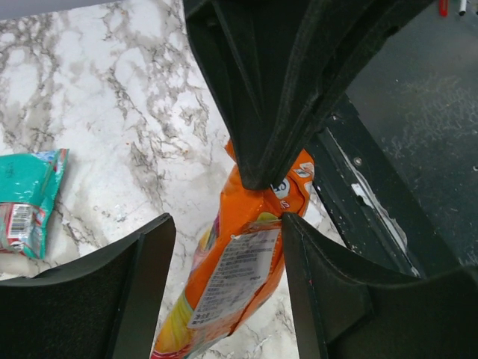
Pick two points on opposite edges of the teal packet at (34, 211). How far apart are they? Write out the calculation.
Real size ~ 12.1 cm
Opposite edges: (34, 153), (34, 257)
Size in the image = 257 - 153 = 104 px
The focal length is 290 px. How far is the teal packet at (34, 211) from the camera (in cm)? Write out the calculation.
Distance from the camera = focal length * real size / size in the image = 290 * 12.1 / 104 = 33.7 cm
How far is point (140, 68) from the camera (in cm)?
45.6
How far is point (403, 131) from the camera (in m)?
0.454
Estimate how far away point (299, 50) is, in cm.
8.6
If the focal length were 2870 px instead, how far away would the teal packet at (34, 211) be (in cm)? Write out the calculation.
Distance from the camera = focal length * real size / size in the image = 2870 * 12.1 / 104 = 333.9 cm
